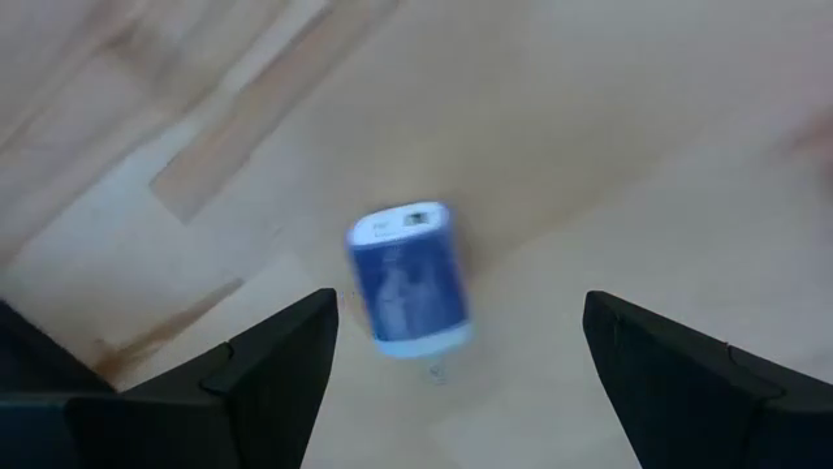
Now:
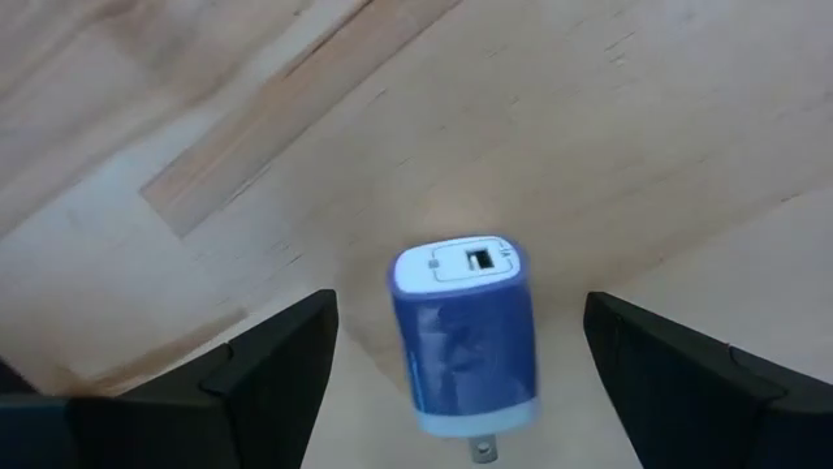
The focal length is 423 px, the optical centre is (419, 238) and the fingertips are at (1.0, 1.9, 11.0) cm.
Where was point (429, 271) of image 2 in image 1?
[375, 230]
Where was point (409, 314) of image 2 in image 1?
[361, 263]
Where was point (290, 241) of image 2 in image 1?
[272, 218]
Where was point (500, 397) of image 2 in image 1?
[438, 325]
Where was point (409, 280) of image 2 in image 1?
[359, 237]
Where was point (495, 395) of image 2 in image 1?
[434, 323]
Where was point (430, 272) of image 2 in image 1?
[375, 231]
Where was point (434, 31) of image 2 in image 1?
[380, 30]
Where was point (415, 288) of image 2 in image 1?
[363, 242]
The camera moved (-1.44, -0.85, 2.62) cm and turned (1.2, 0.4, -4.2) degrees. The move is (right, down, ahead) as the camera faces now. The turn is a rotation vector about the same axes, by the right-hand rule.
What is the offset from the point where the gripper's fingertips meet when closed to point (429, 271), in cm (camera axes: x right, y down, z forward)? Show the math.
Same point in image 1: (375, 230)
Lens distortion: small
With the camera's turn undone = (375, 230) rotated by (-1.2, -0.4, 4.2) degrees = (372, 236)
Parallax in x = 372 − 429 = -57 px
Pixels from centre = 372 − 419 = -47 px
Depth = (focal length × move right − pixels from centre × move ahead) / parallax = (423 × (-1.44) − (-47) × 2.62) / (-57) = (-609.12 − (-123.14)) / (-57) = -485.98 / (-57) = 8.5 cm
Right of the camera = (x − centre x) × depth / focal length = (429 − 419) × 8.5 / 423 = 0.2 cm
Down from the camera = (y − centre y) × depth / focal length = (271 − 238) × 8.5 / 423 = 0.7 cm
Offset = (right, down, depth) − fingertips = (0.2, 0.7, 8.5) − (1.0, 1.9, 11.0) = (-0.8, -1.2, -2.5) cm
Would the fingertips close on that exact spot? no
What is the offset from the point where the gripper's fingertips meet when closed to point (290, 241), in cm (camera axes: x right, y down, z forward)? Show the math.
Same point in image 1: (272, 218)
Lens distortion: small
With the camera's turn undone = (272, 218) rotated by (-1.2, -0.4, 4.2) degrees = (270, 216)
Parallax in y = 216 − 241 = -25 px
Pixels from centre = 216 − 238 = -22 px
Depth = (focal length × move down − pixels from centre × move ahead) / parallax = (423 × (-0.85) − (-22) × 2.62) / (-25) = (-359.55 − (-57.64)) / (-25) = -301.91 / (-25) = 12.1 cm
Right of the camera = (x − centre x) × depth / focal length = (290 − 419) × 12.1 / 423 = -3.7 cm
Down from the camera = (y − centre y) × depth / focal length = (241 − 238) × 12.1 / 423 = 0.1 cm
Offset = (right, down, depth) − fingertips = (-3.7, 0.1, 12.1) − (1.0, 1.9, 11.0) = (-4.7, -1.8, 1.1) cm
Would the fingertips close on that exact spot? no
